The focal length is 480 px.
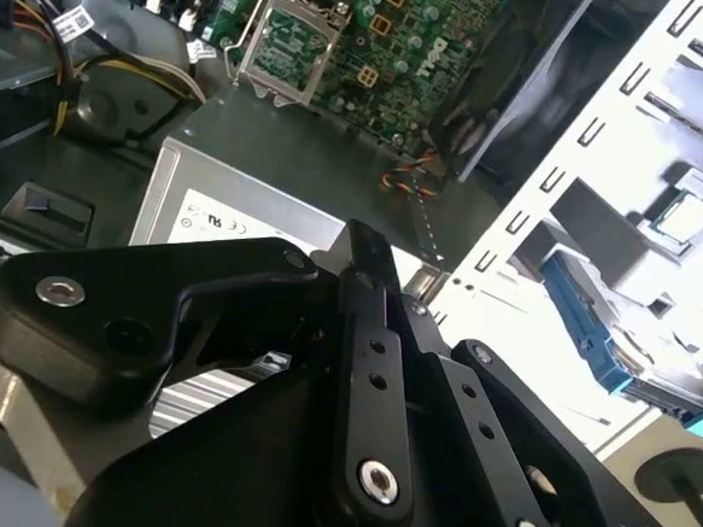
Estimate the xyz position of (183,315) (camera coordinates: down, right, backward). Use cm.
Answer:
(0.9, -3.0, -8.6)

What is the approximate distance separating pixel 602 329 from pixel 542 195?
5.58 inches

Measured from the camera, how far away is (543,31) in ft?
0.65

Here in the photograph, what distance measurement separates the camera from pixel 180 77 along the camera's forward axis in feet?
1.05

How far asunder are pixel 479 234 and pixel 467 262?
0.01m

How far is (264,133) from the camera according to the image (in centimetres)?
25.9

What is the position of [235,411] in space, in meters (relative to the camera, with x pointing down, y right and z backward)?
(0.023, -0.018, -0.072)

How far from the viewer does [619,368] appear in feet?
0.88

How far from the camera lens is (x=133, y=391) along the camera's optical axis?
0.218ft

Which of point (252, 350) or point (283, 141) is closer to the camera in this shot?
point (252, 350)

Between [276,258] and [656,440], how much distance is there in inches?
85.59

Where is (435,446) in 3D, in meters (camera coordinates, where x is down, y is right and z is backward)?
(0.032, 0.015, -0.084)

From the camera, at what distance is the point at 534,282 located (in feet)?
0.91

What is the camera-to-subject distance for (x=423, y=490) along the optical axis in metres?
0.07

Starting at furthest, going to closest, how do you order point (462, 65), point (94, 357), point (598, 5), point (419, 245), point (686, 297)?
point (686, 297) > point (462, 65) > point (419, 245) > point (598, 5) > point (94, 357)

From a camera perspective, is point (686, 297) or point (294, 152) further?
point (686, 297)

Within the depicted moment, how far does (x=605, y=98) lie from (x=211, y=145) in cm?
16.1

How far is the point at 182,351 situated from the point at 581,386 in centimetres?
49.8

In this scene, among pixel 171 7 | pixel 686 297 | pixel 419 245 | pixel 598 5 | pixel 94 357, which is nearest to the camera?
pixel 94 357

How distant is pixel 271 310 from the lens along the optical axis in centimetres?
10.5

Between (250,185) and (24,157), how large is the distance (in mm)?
178

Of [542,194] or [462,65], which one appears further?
[462,65]

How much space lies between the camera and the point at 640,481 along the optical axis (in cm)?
193.6
